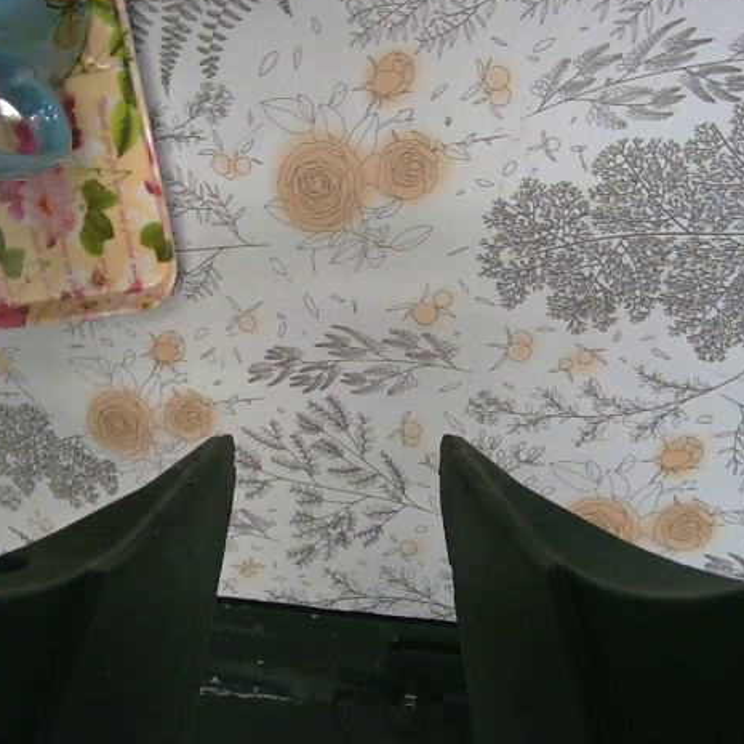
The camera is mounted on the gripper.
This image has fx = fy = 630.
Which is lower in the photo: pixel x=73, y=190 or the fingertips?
the fingertips
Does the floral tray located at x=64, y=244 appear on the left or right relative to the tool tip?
left
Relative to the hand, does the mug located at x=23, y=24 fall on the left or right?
left
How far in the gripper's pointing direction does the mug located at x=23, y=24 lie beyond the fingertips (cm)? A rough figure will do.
about 16cm
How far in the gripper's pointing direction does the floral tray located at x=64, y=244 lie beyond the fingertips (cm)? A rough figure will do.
about 17cm
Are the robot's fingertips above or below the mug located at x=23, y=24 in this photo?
below
